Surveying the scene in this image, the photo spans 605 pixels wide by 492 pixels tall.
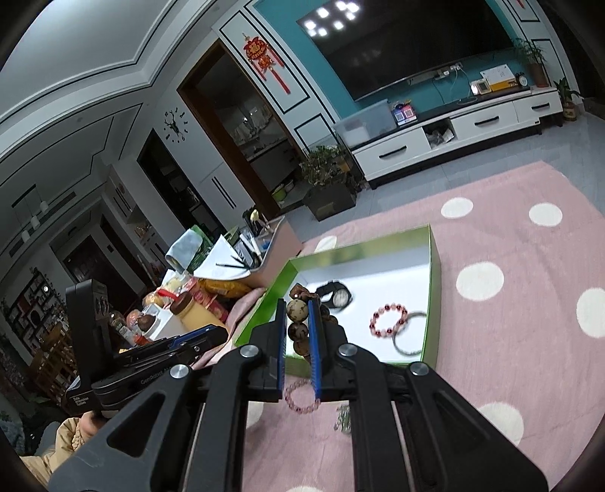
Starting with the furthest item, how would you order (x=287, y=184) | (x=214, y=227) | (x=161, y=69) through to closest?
(x=214, y=227) > (x=287, y=184) > (x=161, y=69)

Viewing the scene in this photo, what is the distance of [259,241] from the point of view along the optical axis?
632 millimetres

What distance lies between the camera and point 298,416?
0.242 m

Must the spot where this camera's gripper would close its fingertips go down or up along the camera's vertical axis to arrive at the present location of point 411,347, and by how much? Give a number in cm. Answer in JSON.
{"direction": "down", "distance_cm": 8.6}

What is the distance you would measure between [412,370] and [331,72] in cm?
216.3

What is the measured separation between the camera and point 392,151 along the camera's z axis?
1.566 meters

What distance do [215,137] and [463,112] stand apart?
2553 millimetres

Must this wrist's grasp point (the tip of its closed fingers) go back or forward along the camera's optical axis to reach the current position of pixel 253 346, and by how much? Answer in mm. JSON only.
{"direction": "back", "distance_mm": 50}

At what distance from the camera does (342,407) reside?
22.5cm

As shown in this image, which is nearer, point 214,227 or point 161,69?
point 161,69

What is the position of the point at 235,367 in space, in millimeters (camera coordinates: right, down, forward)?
(-21, 40, 67)

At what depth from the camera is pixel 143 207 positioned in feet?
10.293

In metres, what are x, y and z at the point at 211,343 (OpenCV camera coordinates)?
(-0.085, 0.093, 0.199)

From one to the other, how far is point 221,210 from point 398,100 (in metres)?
2.603

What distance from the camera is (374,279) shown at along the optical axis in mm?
379

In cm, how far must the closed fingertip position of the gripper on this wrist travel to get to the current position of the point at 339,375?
6.1

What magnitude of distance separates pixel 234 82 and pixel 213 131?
54.05 inches

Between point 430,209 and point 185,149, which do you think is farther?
point 185,149

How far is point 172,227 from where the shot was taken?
3503 mm

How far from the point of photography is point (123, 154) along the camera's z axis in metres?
2.845

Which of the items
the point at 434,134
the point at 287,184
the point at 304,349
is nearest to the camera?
the point at 304,349

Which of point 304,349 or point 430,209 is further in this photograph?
point 430,209

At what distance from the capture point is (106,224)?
392.9 centimetres

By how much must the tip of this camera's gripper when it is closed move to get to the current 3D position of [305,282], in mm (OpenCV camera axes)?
(12, 40, 350)

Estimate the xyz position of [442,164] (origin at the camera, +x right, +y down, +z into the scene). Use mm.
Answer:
(1113, -636, 1487)

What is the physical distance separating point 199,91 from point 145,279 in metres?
4.055

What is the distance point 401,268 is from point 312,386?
0.228 metres
